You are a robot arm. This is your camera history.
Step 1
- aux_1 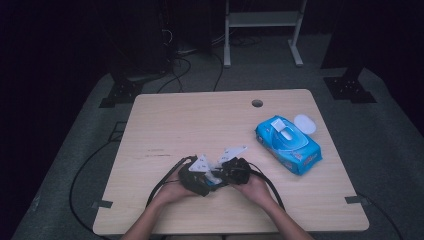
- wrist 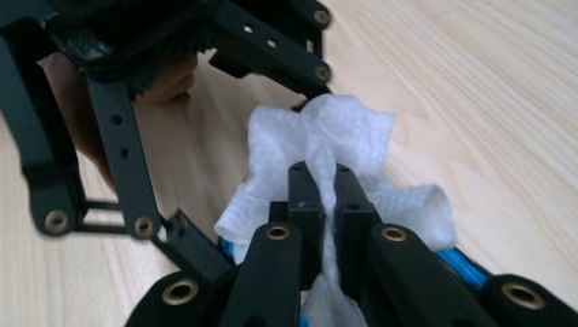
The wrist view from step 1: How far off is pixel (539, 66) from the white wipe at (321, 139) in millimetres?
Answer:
179
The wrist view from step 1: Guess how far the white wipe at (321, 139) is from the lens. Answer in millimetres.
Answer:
94
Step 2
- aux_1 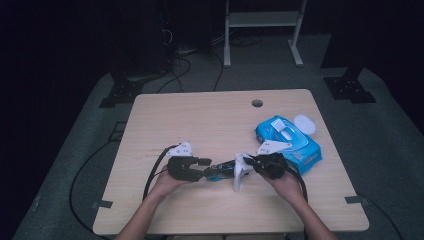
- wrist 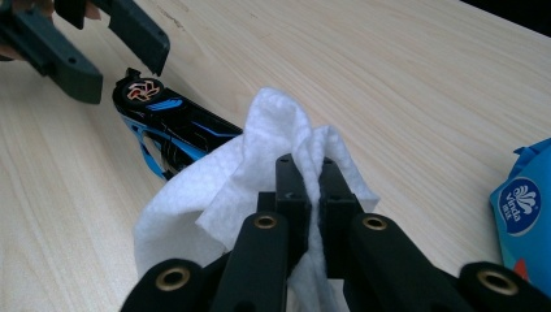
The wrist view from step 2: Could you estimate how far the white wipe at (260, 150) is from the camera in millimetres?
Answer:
102
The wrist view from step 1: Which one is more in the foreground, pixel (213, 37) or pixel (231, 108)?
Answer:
pixel (213, 37)
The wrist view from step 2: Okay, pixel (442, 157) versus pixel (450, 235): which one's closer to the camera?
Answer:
pixel (450, 235)
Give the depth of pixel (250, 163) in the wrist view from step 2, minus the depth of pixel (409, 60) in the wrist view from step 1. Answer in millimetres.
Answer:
-91
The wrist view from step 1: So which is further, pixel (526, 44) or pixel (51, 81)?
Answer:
pixel (526, 44)
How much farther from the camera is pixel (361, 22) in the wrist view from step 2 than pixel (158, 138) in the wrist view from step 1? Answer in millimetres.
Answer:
168
